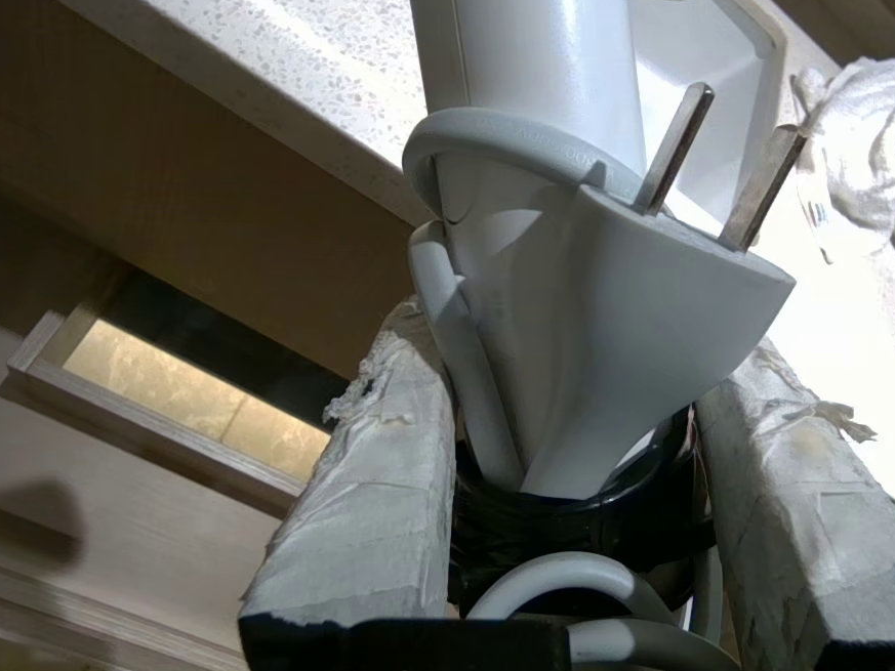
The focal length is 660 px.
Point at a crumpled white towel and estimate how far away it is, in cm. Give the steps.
Pixel: (886, 147)
Edges: (857, 257), (888, 60)
Apparent span = √((888 − 857)² + (257 − 60)²) = 199 px
True span ≈ 17.5 cm
Distance from the camera = focal length × true span ÷ apparent span = 660 × 17.5 ÷ 199 = 58.0 cm
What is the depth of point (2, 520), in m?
0.649
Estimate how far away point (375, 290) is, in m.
0.488
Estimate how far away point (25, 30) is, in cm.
37.0
